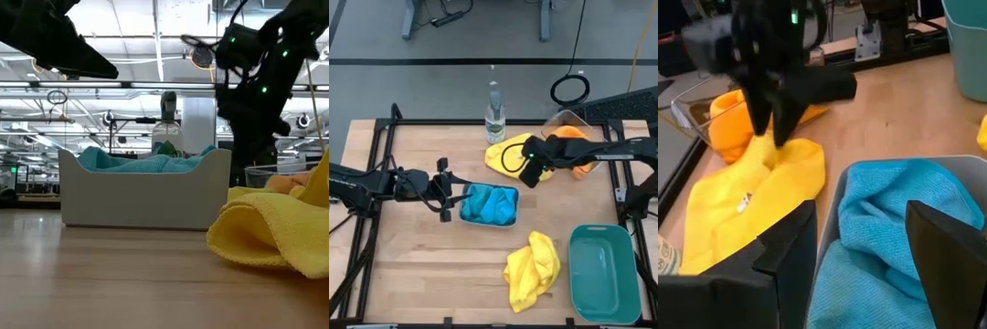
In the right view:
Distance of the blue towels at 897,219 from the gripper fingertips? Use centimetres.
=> 13.8 centimetres.
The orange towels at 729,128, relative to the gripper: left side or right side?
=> Left.
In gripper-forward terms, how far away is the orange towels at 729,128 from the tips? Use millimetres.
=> 347 millimetres.
